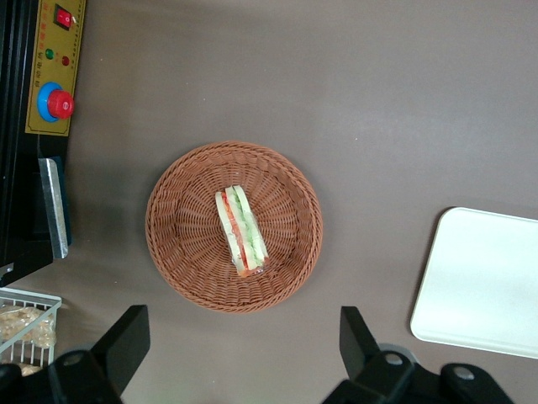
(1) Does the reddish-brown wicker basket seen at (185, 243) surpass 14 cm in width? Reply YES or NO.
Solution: YES
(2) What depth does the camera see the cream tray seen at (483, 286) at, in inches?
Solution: 23.8 in
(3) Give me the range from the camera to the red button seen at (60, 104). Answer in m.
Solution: 0.483 m
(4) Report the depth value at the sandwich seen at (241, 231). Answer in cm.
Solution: 49.6 cm
